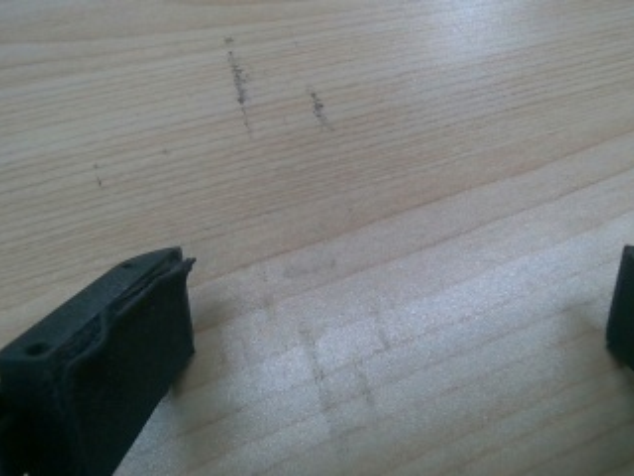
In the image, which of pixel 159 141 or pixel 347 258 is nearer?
pixel 347 258

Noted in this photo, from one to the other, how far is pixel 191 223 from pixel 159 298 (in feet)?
0.128

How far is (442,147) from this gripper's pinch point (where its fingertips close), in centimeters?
3.7

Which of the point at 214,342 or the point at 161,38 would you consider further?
the point at 161,38

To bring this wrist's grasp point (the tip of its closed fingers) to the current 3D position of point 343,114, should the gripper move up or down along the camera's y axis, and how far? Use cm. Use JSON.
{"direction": "up", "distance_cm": 4.4}

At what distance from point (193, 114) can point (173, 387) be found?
77mm

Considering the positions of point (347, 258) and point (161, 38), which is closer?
point (347, 258)

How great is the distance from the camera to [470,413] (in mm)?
88

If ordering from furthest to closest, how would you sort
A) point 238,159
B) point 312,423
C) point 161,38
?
point 161,38 → point 238,159 → point 312,423

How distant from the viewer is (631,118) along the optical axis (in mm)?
119

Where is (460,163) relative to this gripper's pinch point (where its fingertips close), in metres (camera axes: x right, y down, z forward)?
(0.020, -0.028, 0.004)

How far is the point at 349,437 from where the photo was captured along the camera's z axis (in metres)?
0.088

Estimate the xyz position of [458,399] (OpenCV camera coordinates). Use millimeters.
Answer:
(30, 35, 89)

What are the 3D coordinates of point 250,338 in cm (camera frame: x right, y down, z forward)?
(-1.5, 2.3, 9.9)

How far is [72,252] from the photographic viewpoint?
0.372 feet

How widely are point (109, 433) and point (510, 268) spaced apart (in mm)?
88

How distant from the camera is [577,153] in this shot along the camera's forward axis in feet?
0.376

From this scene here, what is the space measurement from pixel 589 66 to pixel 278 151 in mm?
101

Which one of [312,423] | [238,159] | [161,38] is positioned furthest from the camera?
[161,38]

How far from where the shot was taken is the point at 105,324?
0.218 ft

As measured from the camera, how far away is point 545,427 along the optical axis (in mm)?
86

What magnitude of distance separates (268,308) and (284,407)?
0.022m

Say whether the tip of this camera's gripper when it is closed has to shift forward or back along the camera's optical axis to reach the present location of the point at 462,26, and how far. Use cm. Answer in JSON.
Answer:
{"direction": "forward", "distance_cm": 2.8}

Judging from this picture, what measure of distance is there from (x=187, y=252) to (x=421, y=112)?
3.01 inches

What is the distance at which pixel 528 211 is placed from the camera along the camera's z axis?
0.354 ft

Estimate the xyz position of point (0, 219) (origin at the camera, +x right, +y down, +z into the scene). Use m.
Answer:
(-0.083, -0.005, 0.120)

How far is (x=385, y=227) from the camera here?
10.9cm
